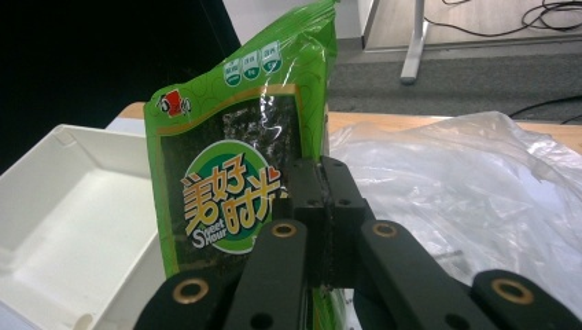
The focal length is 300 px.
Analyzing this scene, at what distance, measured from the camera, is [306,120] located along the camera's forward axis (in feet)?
0.386

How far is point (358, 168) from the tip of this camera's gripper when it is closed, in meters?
0.164

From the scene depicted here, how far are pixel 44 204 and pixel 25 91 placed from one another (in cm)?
77.0

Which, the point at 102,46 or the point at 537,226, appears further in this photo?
the point at 102,46

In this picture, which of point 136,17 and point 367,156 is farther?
point 136,17

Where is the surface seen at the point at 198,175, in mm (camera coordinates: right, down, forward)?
(-44, 5, 141)

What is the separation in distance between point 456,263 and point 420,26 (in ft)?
4.997

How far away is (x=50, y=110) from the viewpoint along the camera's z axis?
3.283 ft

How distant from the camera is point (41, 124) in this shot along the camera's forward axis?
98.1 cm

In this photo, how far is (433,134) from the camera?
25.3 centimetres

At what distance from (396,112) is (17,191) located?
4.033 ft

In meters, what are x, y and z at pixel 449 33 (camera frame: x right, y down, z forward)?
(0.816, -0.670, 1.520)

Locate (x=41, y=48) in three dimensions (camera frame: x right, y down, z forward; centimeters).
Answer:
(-81.2, -37.7, 96.7)

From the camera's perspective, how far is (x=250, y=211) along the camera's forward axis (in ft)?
0.412

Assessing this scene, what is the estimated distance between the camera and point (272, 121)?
12.2 cm

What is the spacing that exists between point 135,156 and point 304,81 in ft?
1.138

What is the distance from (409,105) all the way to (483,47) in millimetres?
504

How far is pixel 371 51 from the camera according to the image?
62.72 inches

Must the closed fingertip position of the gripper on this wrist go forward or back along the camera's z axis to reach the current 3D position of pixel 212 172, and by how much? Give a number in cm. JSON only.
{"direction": "forward", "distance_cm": 2.5}

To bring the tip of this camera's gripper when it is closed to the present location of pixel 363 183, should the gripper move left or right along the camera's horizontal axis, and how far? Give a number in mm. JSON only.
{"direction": "right", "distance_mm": 57}

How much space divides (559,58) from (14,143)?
2.030 metres

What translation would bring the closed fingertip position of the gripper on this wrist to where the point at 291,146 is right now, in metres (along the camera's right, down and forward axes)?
(-0.008, -0.014, 0.007)

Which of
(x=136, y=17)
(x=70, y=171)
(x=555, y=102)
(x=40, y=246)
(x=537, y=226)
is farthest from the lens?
(x=136, y=17)

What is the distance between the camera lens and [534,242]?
207 millimetres

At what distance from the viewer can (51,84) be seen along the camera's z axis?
100.0cm

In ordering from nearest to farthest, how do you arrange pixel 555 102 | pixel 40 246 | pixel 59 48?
1. pixel 40 246
2. pixel 59 48
3. pixel 555 102

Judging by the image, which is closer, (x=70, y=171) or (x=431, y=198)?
(x=431, y=198)
